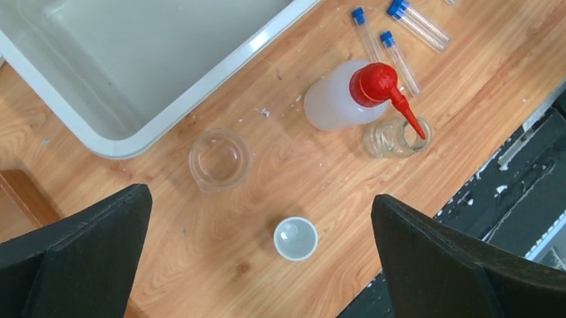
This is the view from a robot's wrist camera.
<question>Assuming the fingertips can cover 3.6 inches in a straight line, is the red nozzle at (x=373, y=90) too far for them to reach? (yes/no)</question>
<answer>yes</answer>
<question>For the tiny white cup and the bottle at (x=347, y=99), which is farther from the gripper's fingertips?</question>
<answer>the tiny white cup</answer>
